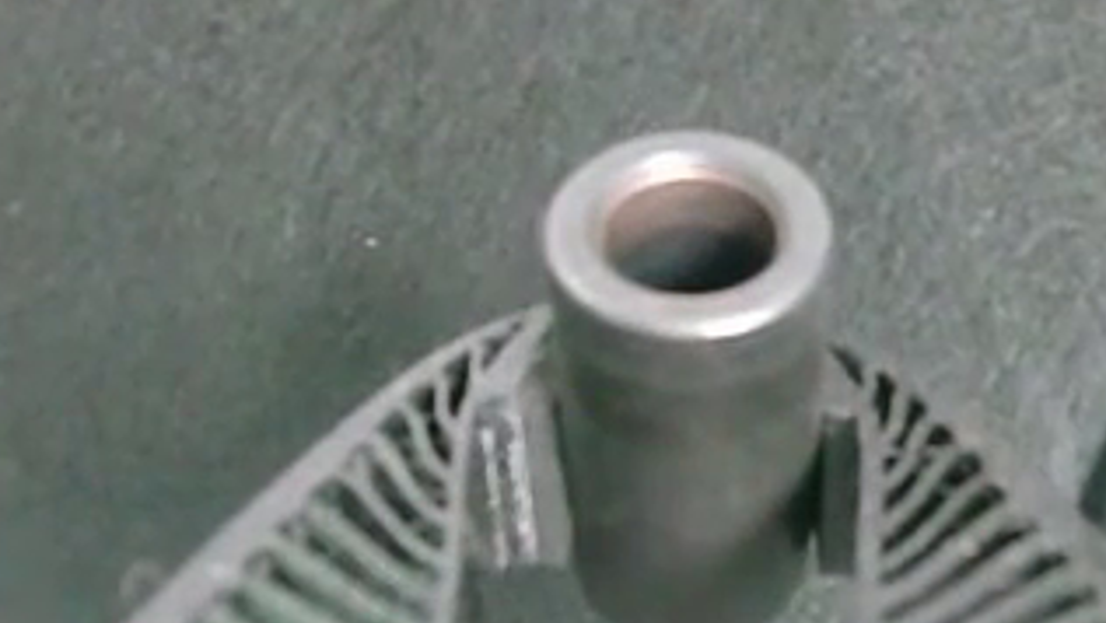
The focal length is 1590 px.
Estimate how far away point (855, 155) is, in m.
0.183
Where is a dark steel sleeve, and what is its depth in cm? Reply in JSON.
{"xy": [684, 243], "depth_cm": 11.7}
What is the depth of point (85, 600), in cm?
18.4
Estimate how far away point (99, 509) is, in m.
0.187
